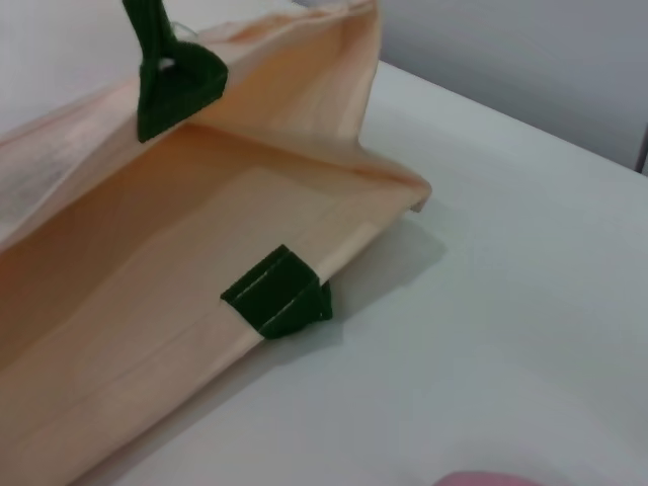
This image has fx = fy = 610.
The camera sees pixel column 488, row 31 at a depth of 18.1in.
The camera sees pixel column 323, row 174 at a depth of 16.1in.
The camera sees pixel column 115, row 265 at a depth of 14.7in.
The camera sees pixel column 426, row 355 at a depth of 13.0in.
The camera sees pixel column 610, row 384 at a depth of 12.2in.
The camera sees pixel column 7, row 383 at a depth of 12.8in.
